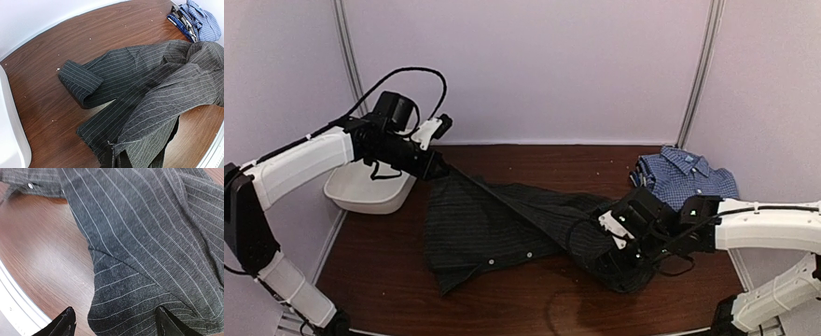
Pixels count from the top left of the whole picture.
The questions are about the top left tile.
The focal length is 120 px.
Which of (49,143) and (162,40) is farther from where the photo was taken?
(162,40)

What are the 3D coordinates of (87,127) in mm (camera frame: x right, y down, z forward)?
(-65, 95, 267)

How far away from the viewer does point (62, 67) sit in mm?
306

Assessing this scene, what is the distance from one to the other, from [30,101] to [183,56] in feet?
1.678

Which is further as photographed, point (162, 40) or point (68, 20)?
point (162, 40)

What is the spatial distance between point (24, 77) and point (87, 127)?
23.5 cm

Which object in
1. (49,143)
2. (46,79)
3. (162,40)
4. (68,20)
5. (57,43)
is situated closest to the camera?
(49,143)

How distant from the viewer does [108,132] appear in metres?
0.272

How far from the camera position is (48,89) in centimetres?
28.1

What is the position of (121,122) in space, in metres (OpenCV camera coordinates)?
(0.017, 0.087, 0.284)

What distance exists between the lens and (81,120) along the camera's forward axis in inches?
10.82

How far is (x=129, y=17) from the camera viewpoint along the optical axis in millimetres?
409

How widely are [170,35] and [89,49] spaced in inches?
13.25

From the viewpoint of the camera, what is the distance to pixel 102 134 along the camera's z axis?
268 millimetres

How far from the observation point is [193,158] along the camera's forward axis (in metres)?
0.285

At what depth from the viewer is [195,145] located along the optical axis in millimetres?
299

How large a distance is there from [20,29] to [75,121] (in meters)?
0.356
